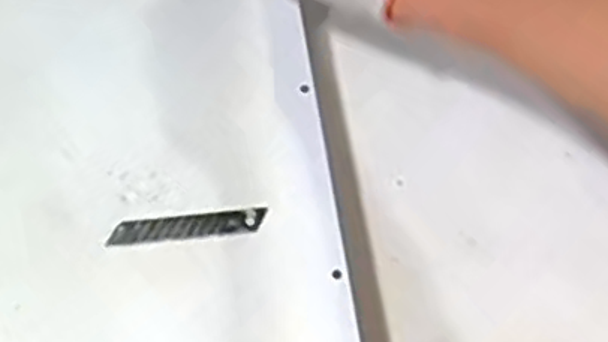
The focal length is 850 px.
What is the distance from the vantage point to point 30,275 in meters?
0.528

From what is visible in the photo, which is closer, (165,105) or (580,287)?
(580,287)

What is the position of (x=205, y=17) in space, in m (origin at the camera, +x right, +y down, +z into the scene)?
(-0.070, -0.110, 0.610)

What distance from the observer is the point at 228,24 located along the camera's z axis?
1.971 feet

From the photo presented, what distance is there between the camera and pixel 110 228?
0.545m

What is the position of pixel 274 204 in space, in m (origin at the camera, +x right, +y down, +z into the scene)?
(-0.018, 0.021, 0.537)

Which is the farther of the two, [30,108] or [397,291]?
[30,108]

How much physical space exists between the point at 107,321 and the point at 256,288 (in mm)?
92

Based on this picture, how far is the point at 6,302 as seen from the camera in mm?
519

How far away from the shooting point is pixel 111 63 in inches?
24.04

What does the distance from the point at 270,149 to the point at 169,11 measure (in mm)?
149

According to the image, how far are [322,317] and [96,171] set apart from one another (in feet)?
0.606

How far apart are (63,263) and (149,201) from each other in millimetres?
66

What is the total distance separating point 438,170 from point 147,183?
0.623 feet

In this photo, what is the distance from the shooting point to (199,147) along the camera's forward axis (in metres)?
0.567

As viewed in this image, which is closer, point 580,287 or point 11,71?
point 580,287

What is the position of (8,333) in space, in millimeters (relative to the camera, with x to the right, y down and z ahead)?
(-177, 97, 509)

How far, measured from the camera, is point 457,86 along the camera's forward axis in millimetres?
581

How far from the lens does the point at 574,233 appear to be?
0.526 m

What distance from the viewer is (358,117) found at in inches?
22.57

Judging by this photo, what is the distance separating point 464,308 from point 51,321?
9.78 inches
